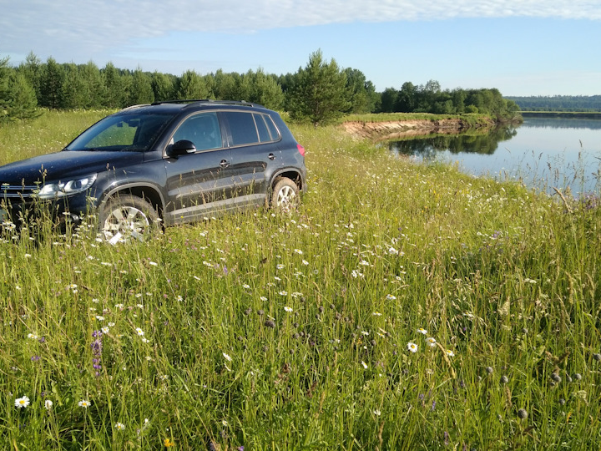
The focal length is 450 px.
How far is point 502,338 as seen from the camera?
2727 mm

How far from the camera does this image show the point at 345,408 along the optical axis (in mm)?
2089

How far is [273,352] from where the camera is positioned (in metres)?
2.45

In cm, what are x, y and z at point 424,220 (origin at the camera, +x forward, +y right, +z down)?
(665, 186, -7)

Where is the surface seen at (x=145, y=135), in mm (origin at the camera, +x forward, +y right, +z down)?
(6149, -2088, -1214)

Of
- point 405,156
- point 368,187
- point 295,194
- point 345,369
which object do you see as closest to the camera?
point 345,369

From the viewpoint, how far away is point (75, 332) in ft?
9.57

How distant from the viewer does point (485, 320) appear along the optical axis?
3150 millimetres

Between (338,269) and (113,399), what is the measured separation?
7.55 ft

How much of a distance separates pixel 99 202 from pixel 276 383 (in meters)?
4.02

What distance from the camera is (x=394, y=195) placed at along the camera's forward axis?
29.1ft

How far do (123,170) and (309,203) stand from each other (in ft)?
10.8

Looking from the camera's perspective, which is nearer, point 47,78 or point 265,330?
point 265,330

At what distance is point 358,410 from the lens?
2.17m

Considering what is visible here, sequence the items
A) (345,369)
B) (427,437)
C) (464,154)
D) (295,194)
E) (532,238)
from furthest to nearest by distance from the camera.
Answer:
(464,154), (295,194), (532,238), (345,369), (427,437)

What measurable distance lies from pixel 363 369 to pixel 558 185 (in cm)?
497

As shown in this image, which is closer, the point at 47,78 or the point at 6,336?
the point at 6,336

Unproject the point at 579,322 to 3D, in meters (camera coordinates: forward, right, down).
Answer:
(3.07, 1.95, 0.68)

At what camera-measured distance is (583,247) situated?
3.68 metres

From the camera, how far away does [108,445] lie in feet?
6.84

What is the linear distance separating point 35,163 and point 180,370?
14.0ft

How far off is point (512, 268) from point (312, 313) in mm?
1839

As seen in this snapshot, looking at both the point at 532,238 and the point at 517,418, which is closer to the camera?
the point at 517,418
